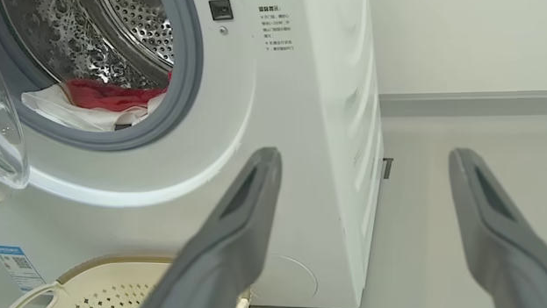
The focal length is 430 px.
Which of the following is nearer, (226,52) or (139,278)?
(226,52)

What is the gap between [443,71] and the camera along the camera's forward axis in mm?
942

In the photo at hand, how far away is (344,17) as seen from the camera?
0.533 meters

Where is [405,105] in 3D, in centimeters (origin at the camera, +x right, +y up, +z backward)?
(33.5, 12.5, -107.3)

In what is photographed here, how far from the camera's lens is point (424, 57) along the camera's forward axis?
0.941 meters

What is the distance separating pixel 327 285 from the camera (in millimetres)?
571

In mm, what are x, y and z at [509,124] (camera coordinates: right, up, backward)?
(561, 72, -959)

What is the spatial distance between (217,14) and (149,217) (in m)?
0.279

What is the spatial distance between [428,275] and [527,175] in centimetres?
33.0

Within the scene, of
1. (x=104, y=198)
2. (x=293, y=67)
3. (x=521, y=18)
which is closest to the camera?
(x=293, y=67)

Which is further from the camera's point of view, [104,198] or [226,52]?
[104,198]

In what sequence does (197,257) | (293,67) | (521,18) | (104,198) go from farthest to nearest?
(521,18), (104,198), (293,67), (197,257)

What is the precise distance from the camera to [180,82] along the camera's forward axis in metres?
0.483

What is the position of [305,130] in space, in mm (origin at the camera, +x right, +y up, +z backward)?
(33, 25, -454)

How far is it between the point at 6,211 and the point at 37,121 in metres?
0.163

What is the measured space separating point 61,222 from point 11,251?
13.7cm

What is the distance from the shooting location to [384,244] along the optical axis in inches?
28.05

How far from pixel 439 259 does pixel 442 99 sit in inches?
18.53

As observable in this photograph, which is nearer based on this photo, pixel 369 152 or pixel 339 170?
pixel 339 170

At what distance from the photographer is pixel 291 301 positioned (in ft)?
1.982

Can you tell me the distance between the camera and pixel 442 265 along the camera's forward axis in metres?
0.638

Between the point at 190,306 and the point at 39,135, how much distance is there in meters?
0.578

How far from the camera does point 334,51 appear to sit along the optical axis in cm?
47.6
